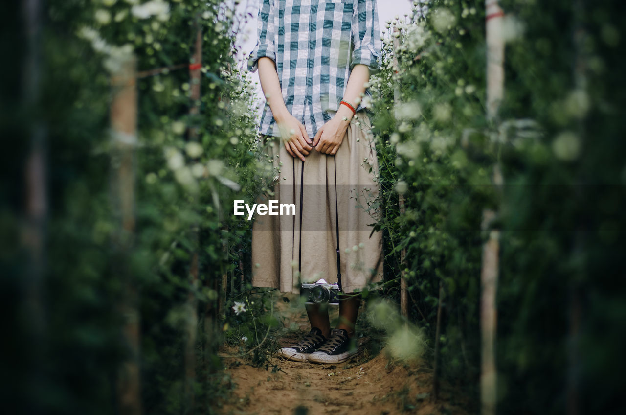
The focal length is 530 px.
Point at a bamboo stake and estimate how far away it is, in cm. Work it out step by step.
Position in the image: (400, 196)
Opposite edges: (395, 26), (406, 316)
Size in the image = sqrt((406 - 395)^2 + (316 - 26)^2) = 290 px
Real size ≈ 91.6 cm
Distance = focal length * real size / size in the image = 530 * 91.6 / 290 = 167.4 cm
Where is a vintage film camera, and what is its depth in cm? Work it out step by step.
Position in the image: (321, 292)
Opposite edges: (300, 291), (339, 294)
Size in the image = sqrt((339 - 300)^2 + (294 - 291)^2) = 39 px
Real size ≈ 13.7 cm
Distance = focal length * real size / size in the image = 530 * 13.7 / 39 = 186.2 cm
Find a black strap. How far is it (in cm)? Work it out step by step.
Position in the image: (337, 224)
Opposite edges: (333, 155), (340, 289)
Size in the image = sqrt((340 - 333)^2 + (289 - 155)^2) = 134 px
Real size ≈ 47.4 cm
Distance = focal length * real size / size in the image = 530 * 47.4 / 134 = 187.5 cm
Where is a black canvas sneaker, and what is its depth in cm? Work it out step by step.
Position in the image: (334, 348)
Opposite edges: (309, 361), (349, 339)
Size in the image = sqrt((349 - 309)^2 + (361 - 339)^2) = 46 px
Real size ≈ 15.8 cm
Distance = focal length * real size / size in the image = 530 * 15.8 / 46 = 182.0 cm
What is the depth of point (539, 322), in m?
0.974
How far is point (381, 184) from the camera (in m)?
1.802
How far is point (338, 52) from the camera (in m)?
1.885
